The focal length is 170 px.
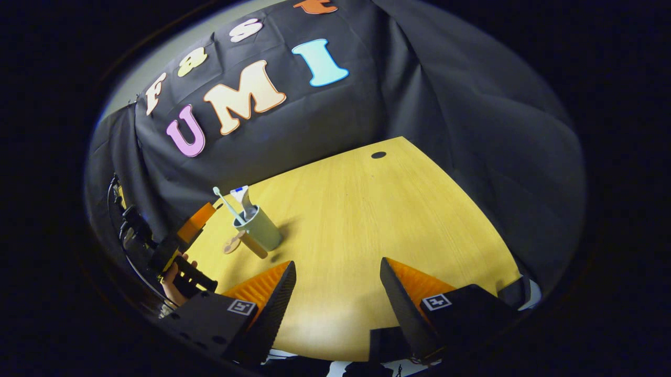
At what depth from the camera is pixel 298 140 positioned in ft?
2.34

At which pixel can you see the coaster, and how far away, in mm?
(231, 244), 404 mm

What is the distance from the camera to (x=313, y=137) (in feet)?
2.33

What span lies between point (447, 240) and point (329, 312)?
0.734 feet

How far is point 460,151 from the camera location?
65.0 cm

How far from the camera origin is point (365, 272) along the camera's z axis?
23.2cm

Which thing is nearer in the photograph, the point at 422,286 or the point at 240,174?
the point at 422,286

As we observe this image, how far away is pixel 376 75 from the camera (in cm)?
53.7

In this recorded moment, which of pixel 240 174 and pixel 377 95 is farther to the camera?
pixel 240 174

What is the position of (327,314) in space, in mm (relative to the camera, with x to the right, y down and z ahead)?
(-12, 196, 183)

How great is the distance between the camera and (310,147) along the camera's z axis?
738 millimetres

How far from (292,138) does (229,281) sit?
26.49 inches

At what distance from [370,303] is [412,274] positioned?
123 millimetres

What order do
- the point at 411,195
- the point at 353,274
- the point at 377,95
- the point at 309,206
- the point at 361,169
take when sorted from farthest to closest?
1. the point at 377,95
2. the point at 361,169
3. the point at 309,206
4. the point at 411,195
5. the point at 353,274

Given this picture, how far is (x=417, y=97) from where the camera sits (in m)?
0.58

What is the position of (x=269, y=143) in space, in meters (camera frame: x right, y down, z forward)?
(-0.311, -0.270, 0.721)

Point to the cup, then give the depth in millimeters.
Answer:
[258,228], 321 millimeters

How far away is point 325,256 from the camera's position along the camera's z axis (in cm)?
28.3

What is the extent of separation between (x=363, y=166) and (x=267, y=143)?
477mm

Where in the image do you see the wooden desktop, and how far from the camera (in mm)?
[367,220], 331 mm
